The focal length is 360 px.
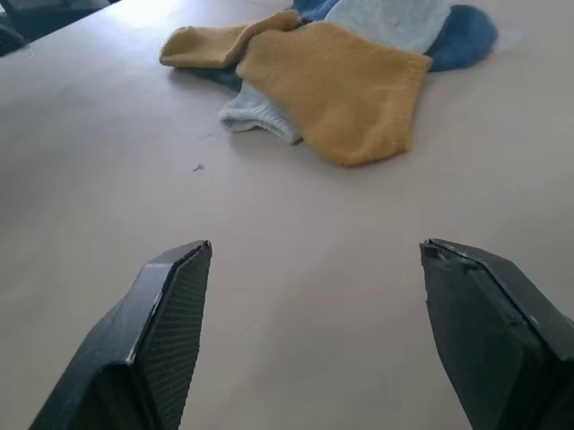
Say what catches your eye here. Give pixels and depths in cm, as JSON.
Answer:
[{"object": "sock", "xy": [336, 80], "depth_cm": 23.6}]

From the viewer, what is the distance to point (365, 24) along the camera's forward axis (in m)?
0.259

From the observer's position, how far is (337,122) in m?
0.215

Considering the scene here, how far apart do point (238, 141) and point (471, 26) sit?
0.180 meters

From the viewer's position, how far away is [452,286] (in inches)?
3.21

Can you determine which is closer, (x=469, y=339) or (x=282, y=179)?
(x=469, y=339)

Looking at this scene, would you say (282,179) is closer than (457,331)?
No

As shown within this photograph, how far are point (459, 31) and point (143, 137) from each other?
251 millimetres

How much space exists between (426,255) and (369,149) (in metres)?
0.111

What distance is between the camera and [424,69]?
0.712ft

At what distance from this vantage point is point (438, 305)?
8.9 cm

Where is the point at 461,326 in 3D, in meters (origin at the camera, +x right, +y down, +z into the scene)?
(0.039, 0.024, 0.076)

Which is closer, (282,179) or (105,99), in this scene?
(282,179)

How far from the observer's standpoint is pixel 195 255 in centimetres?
9.0

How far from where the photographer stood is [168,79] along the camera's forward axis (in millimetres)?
361

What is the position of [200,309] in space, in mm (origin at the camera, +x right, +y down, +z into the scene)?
(-21, 25, 92)

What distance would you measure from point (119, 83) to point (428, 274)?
15.61 inches

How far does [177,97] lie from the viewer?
1.071ft
